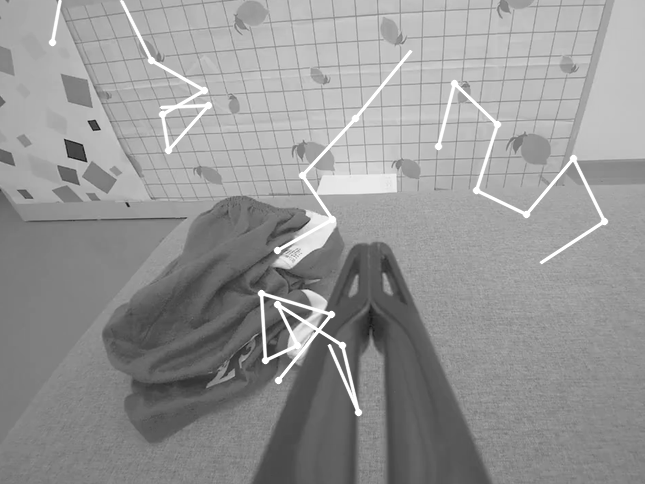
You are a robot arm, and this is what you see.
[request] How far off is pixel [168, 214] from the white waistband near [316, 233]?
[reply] 100.1 centimeters
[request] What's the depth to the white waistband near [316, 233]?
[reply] 30.8 centimeters
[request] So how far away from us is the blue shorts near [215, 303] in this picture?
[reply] 24.7 centimeters
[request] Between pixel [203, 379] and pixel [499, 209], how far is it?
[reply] 34.5 centimeters
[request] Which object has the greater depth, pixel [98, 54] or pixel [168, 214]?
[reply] pixel [168, 214]
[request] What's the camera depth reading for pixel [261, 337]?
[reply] 24.1 centimeters
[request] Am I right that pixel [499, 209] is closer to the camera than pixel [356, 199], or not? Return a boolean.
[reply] true
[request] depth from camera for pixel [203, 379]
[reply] 23.9 centimeters
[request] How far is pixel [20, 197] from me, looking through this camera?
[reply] 122.6 centimeters
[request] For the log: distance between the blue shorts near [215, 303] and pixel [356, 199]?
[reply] 25.6 centimeters
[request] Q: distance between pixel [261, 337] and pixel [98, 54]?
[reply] 96.6 centimeters
